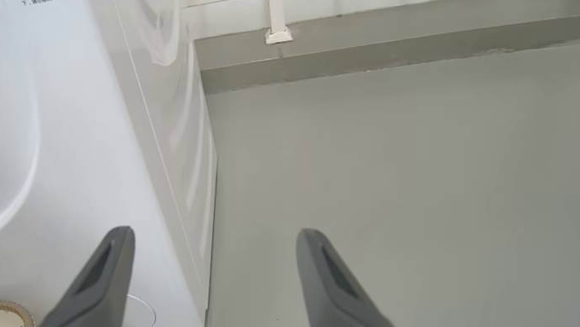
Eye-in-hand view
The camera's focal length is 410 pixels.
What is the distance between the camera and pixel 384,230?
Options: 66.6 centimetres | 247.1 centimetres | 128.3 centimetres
66.6 centimetres
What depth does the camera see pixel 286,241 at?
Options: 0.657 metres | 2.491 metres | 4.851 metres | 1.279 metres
0.657 metres
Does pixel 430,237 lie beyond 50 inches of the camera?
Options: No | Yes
No
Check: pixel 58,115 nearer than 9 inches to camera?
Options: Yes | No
No
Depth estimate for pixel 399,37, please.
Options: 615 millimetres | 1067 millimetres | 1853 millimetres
1067 millimetres
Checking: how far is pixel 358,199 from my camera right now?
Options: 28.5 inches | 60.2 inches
28.5 inches
